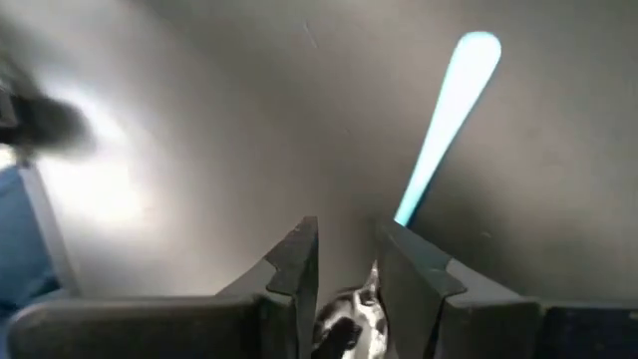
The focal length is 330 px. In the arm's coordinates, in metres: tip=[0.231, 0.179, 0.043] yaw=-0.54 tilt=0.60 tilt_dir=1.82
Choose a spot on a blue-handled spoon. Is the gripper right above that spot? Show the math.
Blue-handled spoon: pixel (446, 123)
Where the gripper would land: (386, 225)
Gap right in the picture: about 0.027 m
Gap up in the picture: about 0.046 m
Picture right, in the arm's axes = (cos(yaw), sin(yaw)) = (cos(-0.54), sin(-0.54)) = (0.858, -0.514)
Picture up, in the arm's axes = (-sin(yaw), cos(yaw)) = (0.514, 0.858)
Move = gap right * picture right + gap up * picture up = 0.027 * (0.858, -0.514) + 0.046 * (0.514, 0.858) = (0.047, 0.026) m
Target = tip + move = (0.231, 0.179) + (0.047, 0.026) = (0.278, 0.205) m
Length of the move = sqrt(0.047^2 + 0.026^2) = 0.054 m
Lined up (within 0.02 m)? 0.054 >= 0.02, so no
